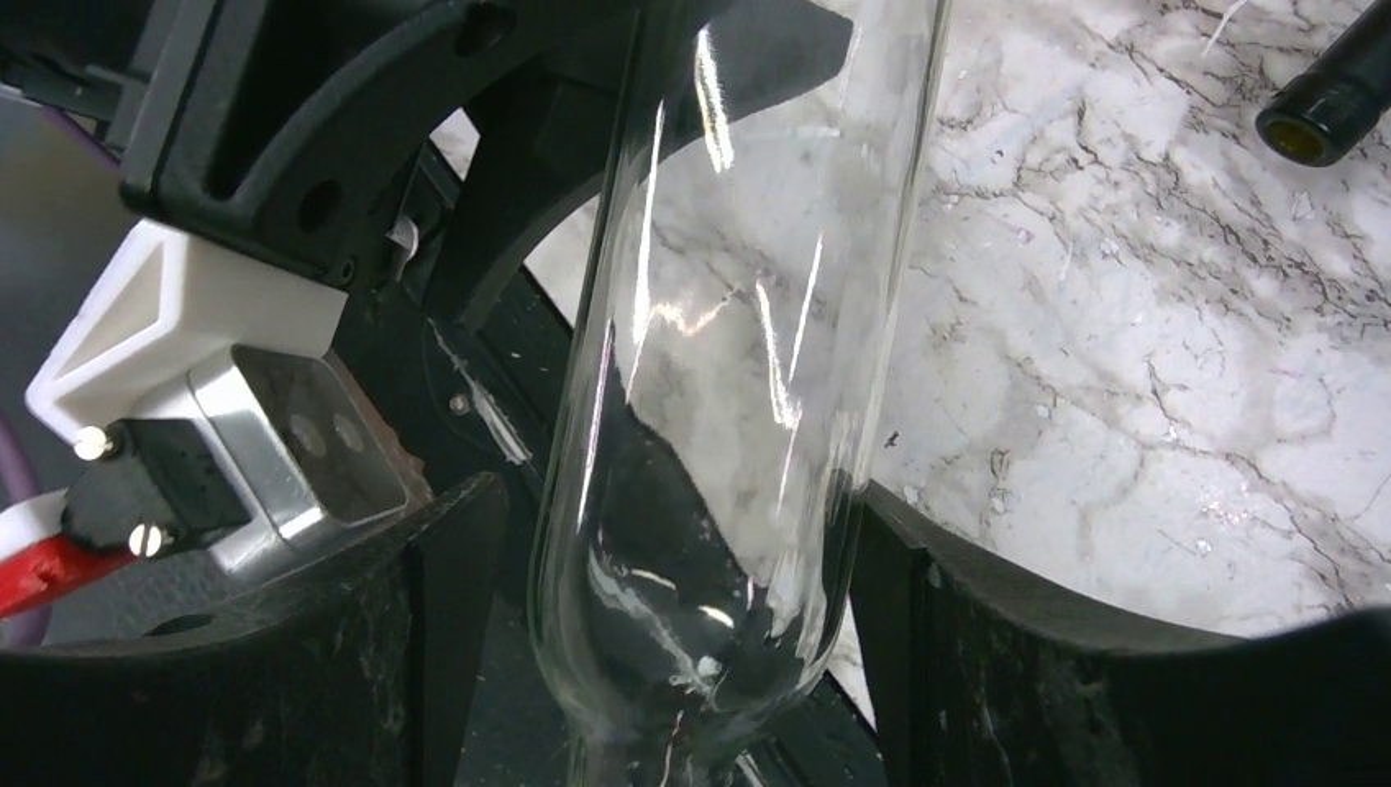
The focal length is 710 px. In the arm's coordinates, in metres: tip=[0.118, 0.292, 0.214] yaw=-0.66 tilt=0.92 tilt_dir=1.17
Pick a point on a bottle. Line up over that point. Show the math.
Bottle: at (630, 635)
Going straight down, the gripper lands at: (674, 488)
Offset right in the picture ≈ 0.008 m (measured parallel to the ground, though from here the point appears left of the landing spot)
Offset up in the picture ≈ -0.017 m
Picture right, in the arm's axes = (cos(yaw), sin(yaw)) = (cos(-0.66), sin(-0.66)) = (0.790, -0.613)
Picture up, in the arm's axes = (-sin(yaw), cos(yaw)) = (0.613, 0.790)
Move = offset right × picture right + offset up × picture up = 0.008 × (0.790, -0.613) + (-0.017) × (0.613, 0.790) = (-0.004, -0.018) m
Target = tip + move = (0.118, 0.292) + (-0.004, -0.018) = (0.114, 0.274) m
Distance to move = √((-0.004)² + (-0.018)²) = 0.018 m
Lined up before moving (within 0.02 m)? 0.018 < 0.02, so yes
